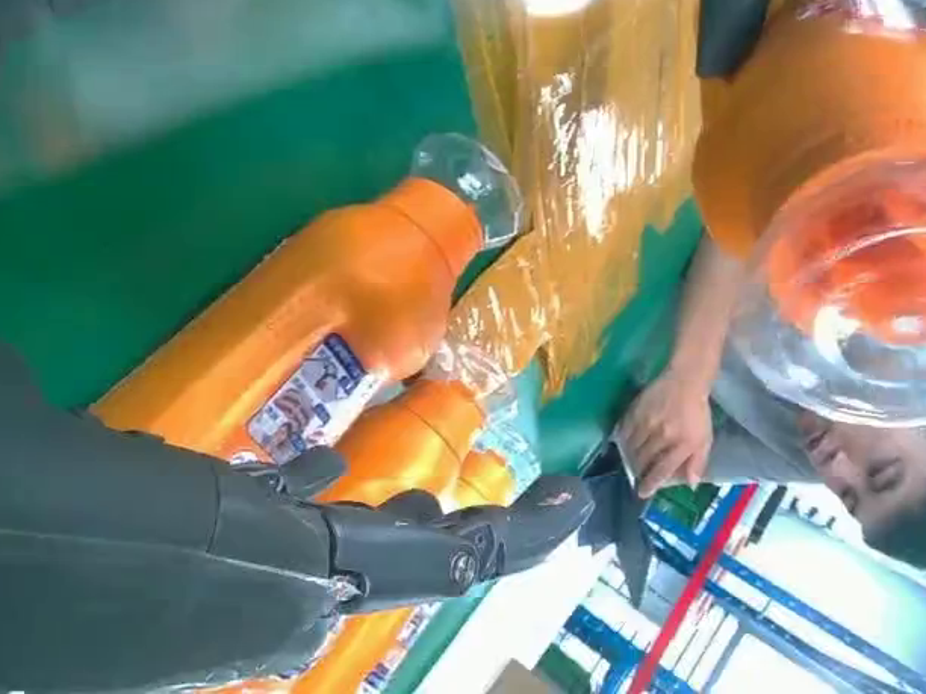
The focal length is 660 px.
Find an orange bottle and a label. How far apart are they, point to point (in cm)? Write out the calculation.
Orange bottle: pixel (261, 380), depth ≈ 22.1 cm
Label: pixel (309, 413), depth ≈ 23.5 cm
Difference in the image plane ≈ 1.9 cm
Depth difference = 23.5 - 22.1 = 1.4 cm
Straight-line distance = sqrt(difference in the image plane^2 + depth difference^2) = sqrt(1.9^2 + 1.4^2) = 2.4 cm
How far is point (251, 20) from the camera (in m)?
0.23
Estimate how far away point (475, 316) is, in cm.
43.1
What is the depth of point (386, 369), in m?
0.25
